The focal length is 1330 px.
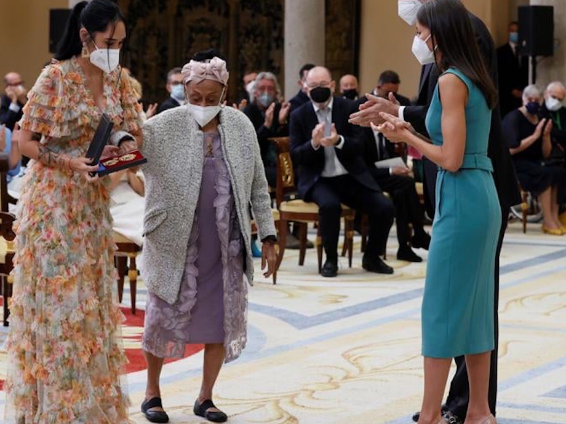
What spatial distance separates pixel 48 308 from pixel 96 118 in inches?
29.9

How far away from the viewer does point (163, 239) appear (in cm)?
537

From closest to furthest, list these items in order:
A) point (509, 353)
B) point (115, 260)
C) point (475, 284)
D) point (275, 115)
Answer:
point (475, 284) < point (509, 353) < point (115, 260) < point (275, 115)

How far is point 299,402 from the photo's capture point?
577 centimetres

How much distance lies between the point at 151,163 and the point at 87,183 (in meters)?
0.32

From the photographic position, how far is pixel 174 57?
19316 mm

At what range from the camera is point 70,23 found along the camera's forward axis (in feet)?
17.1

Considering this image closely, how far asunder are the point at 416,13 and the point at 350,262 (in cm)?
517

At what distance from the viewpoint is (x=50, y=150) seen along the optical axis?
5141mm

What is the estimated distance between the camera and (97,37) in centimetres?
511

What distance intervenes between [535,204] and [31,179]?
956 centimetres

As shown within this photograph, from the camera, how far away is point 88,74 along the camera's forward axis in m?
5.23

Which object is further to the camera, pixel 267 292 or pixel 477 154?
pixel 267 292

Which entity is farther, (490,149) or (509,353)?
(509,353)

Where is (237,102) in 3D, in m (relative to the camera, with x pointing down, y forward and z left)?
(-1.53, 18.47, 0.63)

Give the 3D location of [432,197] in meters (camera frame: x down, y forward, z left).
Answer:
(-0.06, 5.16, -0.58)

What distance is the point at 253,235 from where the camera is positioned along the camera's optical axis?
10.7 metres

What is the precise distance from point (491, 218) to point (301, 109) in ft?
17.5

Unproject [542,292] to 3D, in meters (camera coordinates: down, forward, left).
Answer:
(0.54, 9.03, -1.75)

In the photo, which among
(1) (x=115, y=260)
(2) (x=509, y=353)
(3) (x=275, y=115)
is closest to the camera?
(2) (x=509, y=353)

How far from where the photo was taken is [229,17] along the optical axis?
18986 millimetres

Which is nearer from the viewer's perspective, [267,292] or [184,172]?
[184,172]

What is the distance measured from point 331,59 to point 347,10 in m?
0.69
